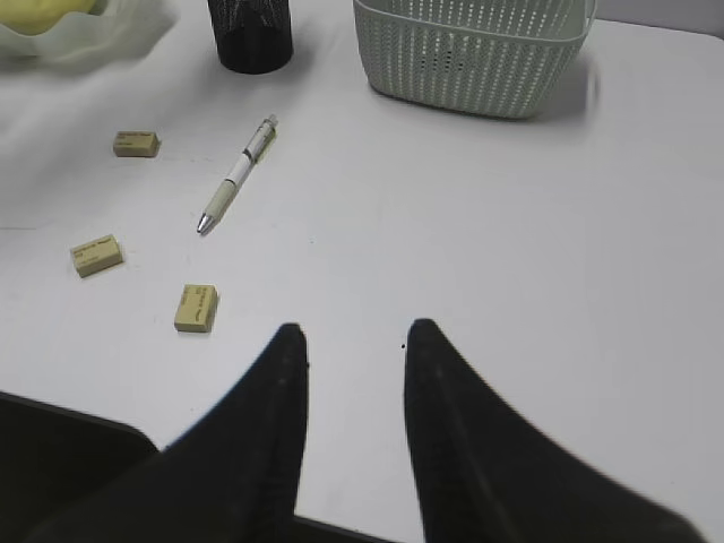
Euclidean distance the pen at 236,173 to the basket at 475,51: 8.5 in
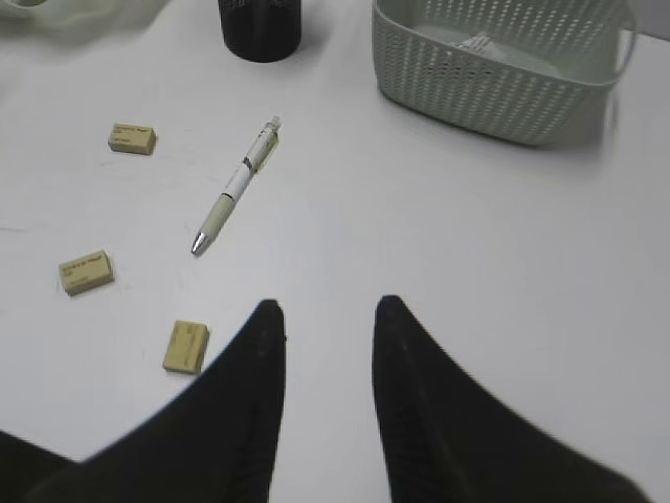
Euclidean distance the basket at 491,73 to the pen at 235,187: 8.3 in
